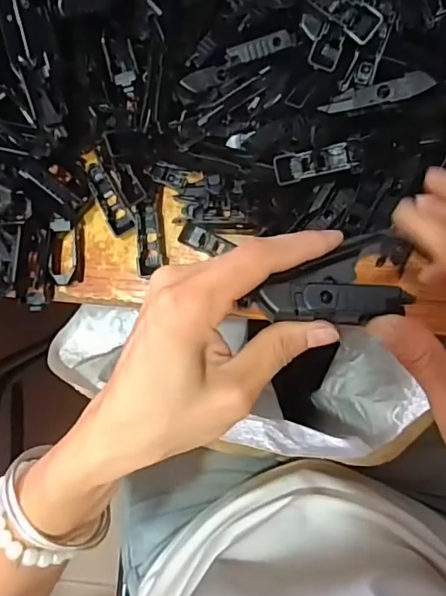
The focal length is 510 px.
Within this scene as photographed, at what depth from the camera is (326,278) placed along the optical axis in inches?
8.80

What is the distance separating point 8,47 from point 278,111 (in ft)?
0.581

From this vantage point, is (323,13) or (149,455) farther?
(323,13)

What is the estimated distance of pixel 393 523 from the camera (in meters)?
0.339

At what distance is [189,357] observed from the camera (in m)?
0.204

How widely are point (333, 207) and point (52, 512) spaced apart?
9.73 inches

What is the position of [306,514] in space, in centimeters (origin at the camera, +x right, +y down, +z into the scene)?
(5.4, 13.7, 33.1)

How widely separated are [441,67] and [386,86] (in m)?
0.042

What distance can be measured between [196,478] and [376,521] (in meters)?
0.182

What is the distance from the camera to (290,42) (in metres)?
0.314

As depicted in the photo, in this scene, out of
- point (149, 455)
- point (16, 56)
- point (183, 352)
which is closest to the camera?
point (183, 352)

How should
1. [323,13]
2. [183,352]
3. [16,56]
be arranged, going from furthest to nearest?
[16,56] > [323,13] > [183,352]

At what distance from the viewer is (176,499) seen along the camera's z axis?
46.6 centimetres

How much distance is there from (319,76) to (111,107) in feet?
0.464

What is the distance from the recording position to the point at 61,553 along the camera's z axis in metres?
0.268

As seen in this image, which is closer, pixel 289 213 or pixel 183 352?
pixel 183 352

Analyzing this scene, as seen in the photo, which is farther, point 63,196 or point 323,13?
point 63,196

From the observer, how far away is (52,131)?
13.56 inches

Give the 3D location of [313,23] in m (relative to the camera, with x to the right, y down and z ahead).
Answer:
(0.057, -0.174, 0.310)

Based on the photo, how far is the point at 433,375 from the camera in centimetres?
21.3

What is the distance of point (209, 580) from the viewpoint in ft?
0.962

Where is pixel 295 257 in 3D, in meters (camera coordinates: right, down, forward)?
(0.031, -0.017, 0.213)

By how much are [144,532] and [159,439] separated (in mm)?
299
